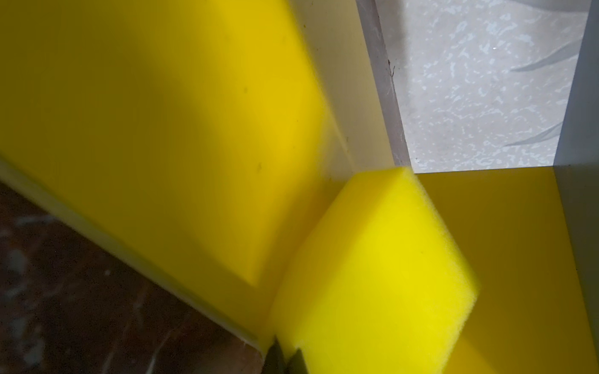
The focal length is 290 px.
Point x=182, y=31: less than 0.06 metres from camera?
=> no
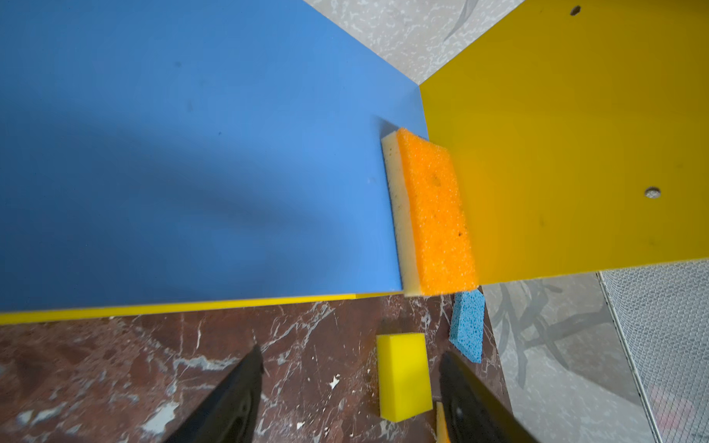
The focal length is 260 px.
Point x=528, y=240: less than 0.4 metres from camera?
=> yes
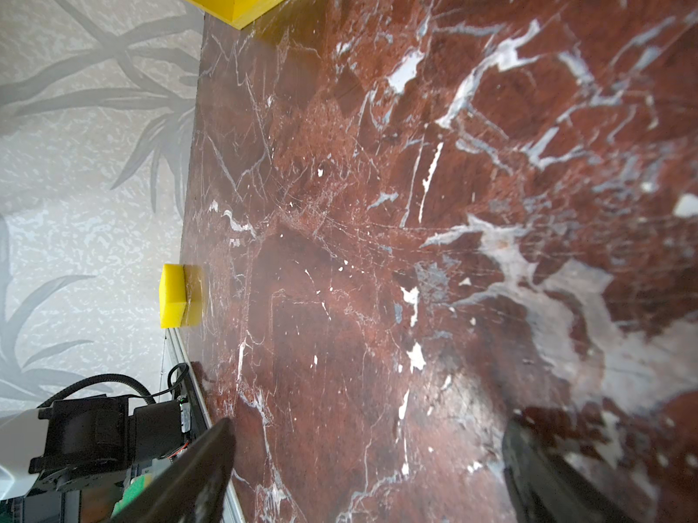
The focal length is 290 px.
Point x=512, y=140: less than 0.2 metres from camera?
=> yes
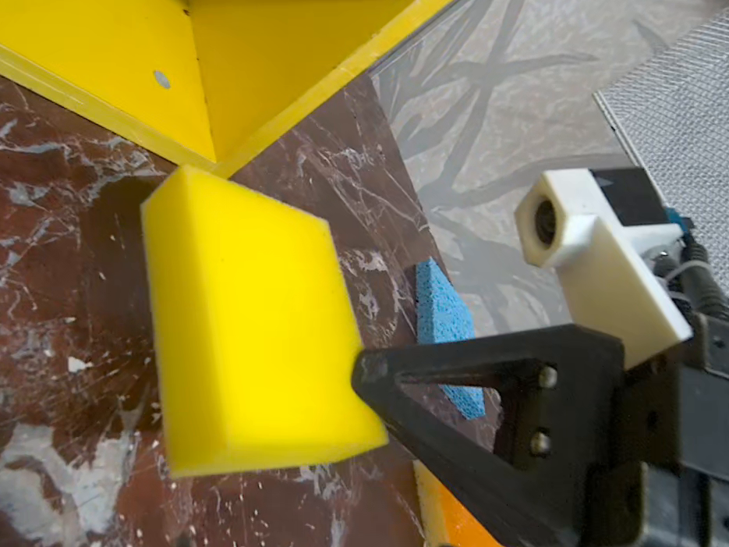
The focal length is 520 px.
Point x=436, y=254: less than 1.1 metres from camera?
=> yes
